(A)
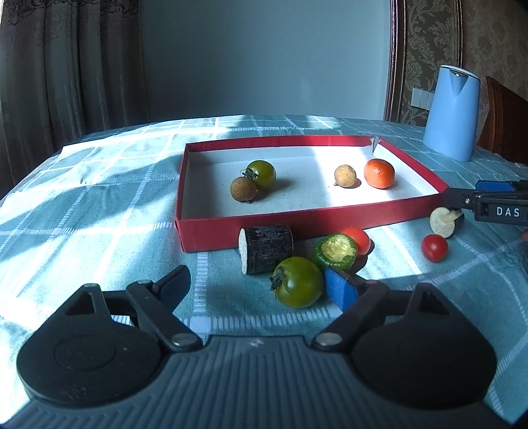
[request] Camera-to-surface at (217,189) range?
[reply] 0.28 metres
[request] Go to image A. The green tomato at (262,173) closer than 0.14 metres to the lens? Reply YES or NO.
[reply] NO
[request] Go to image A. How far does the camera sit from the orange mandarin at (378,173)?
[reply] 0.28 metres
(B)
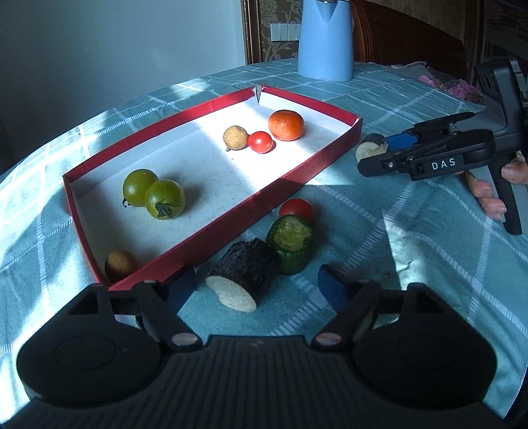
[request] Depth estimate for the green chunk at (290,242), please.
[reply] 0.15 metres
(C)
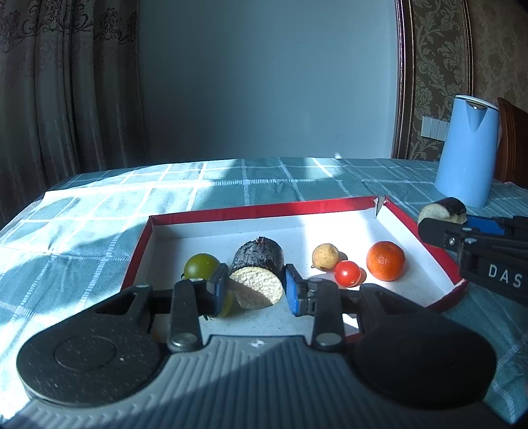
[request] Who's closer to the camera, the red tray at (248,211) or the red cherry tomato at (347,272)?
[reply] The red cherry tomato
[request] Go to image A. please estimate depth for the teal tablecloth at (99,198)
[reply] 0.27 metres
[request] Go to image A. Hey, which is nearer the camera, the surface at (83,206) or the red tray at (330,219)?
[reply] The red tray at (330,219)
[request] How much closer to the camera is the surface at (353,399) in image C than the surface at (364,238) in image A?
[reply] 0.15 metres
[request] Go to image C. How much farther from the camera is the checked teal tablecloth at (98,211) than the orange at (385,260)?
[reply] 0.15 metres
